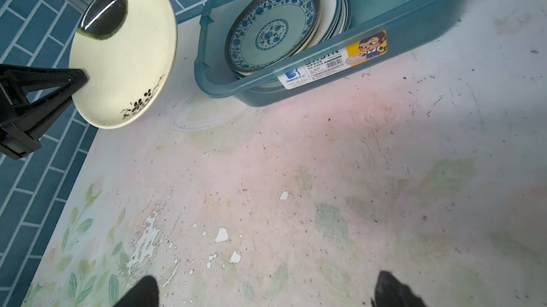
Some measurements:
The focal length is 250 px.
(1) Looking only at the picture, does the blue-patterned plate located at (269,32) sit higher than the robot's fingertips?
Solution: Yes
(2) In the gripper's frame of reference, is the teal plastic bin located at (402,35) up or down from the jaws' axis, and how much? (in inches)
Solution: up 2.4
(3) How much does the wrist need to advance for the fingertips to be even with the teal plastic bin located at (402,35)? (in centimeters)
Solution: 23.0
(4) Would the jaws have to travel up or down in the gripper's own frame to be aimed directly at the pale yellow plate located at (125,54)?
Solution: up
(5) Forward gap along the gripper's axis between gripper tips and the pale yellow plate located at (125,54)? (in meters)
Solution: 0.243
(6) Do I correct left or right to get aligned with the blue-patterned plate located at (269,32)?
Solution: right
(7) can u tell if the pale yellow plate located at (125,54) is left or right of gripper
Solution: left
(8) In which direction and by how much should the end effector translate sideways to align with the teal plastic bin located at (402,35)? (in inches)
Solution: right 6.0
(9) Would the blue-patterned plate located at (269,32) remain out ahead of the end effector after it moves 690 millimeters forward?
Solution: No
